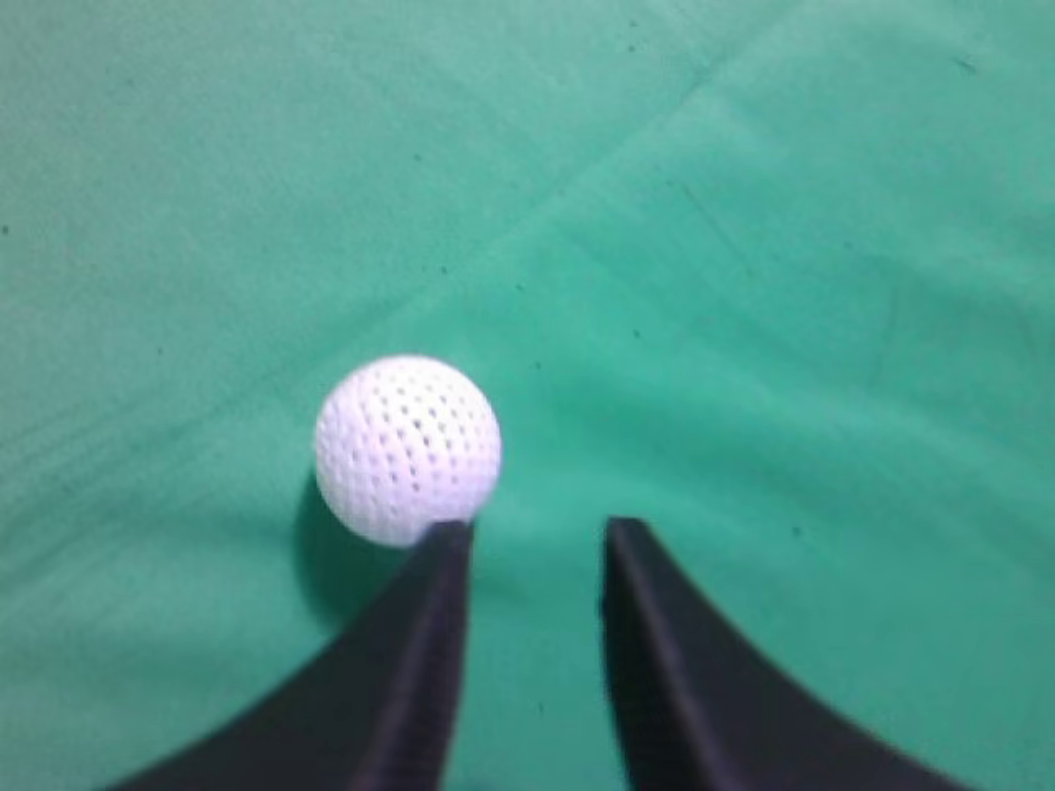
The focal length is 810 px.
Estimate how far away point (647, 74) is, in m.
0.22
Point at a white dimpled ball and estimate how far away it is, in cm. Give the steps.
Pixel: (407, 440)
Opposite edges: (318, 482), (493, 412)
Apparent span = sqrt((493 - 318)**2 + (482 - 412)**2) = 188 px
True span ~ 3.9 cm
Depth = focal length * true span / apparent span = 810 * 3.9 / 188 = 16.8 cm
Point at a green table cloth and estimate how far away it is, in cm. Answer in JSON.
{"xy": [731, 246], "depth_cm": 21.6}
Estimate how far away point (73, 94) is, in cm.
20.1
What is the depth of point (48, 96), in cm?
20.0
